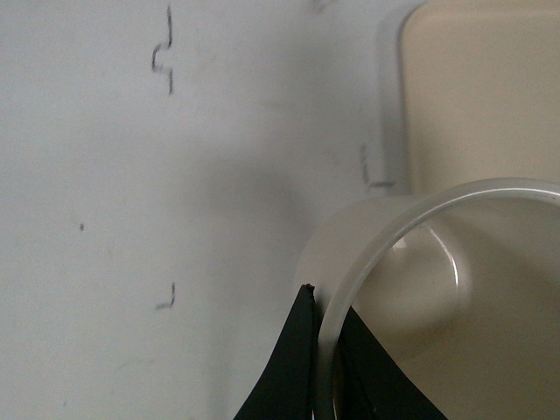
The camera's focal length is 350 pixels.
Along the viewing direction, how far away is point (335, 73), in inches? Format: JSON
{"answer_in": 10.2}
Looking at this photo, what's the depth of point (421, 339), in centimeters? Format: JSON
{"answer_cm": 16.1}
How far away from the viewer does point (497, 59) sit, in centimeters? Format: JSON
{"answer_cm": 25.4}
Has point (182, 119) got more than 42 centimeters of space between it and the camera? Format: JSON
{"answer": false}
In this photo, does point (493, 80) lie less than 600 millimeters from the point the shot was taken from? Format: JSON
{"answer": true}
